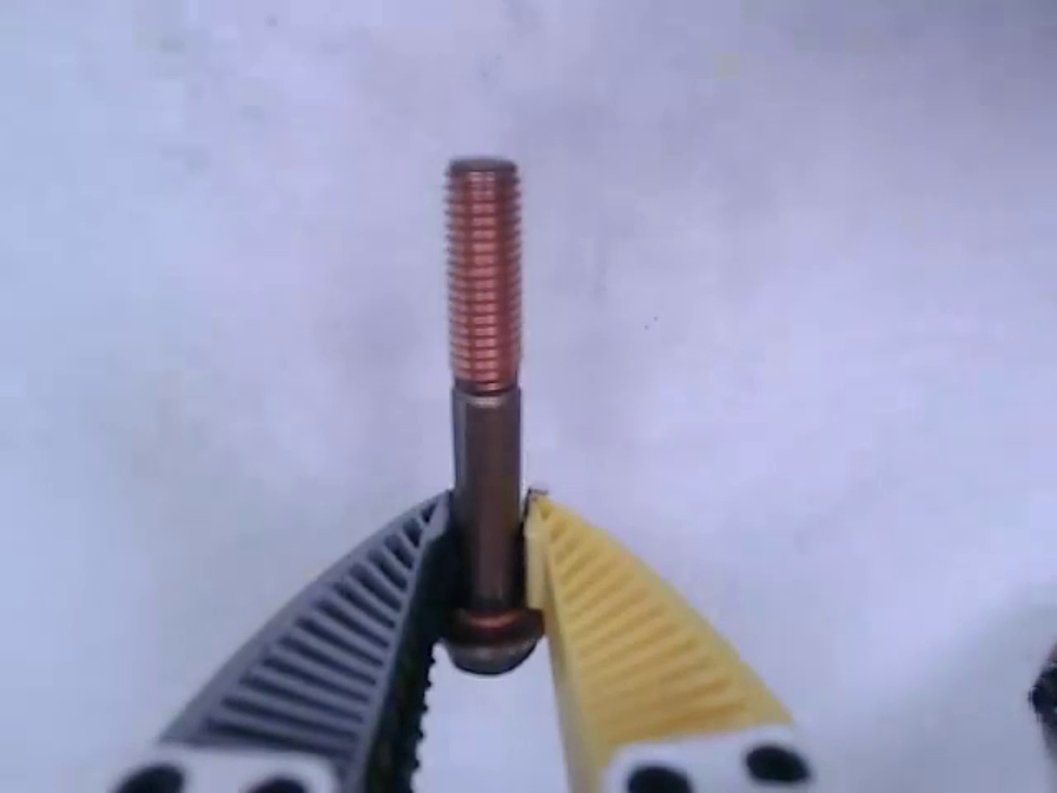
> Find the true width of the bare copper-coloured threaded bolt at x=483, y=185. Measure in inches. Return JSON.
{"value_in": 0.4}
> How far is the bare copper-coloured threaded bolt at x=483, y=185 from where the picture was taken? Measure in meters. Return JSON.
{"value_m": 0.104}
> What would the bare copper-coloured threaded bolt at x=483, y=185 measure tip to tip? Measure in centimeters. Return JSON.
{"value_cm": 3.4}
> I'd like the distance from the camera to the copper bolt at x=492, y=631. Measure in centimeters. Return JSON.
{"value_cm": 11.9}
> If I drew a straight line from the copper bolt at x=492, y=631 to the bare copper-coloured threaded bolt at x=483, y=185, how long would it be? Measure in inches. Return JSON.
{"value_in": 2.7}
